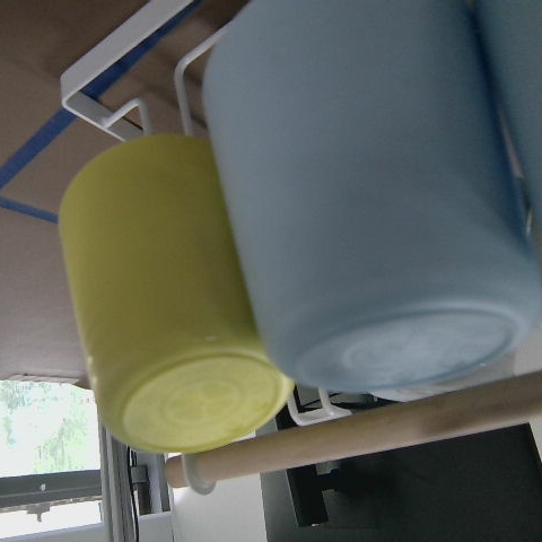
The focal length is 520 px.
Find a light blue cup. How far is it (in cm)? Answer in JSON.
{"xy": [375, 200], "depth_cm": 9.4}
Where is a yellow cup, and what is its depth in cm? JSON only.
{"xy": [184, 381], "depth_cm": 13.4}
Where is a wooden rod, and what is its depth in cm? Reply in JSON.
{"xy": [505, 403], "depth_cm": 15.1}
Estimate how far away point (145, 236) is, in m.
0.141
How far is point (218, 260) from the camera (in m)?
0.136
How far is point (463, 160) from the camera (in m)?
0.095
